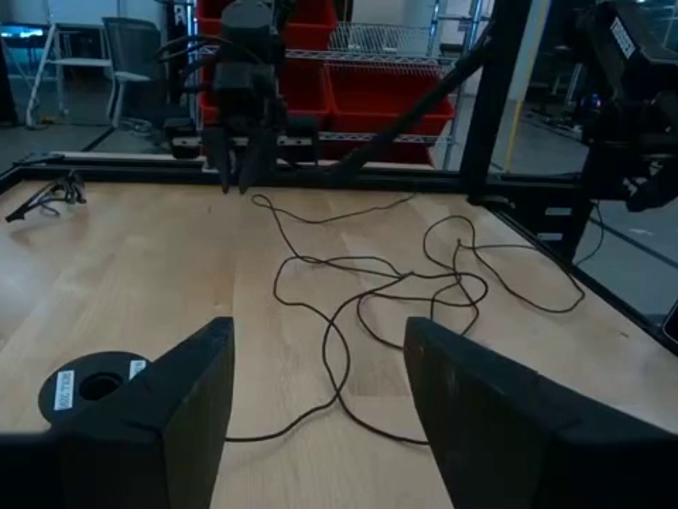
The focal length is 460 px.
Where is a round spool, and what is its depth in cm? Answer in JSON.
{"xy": [88, 379], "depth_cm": 28.3}
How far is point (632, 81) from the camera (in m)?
0.69
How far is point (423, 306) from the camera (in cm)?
44.3
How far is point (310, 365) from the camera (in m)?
0.36
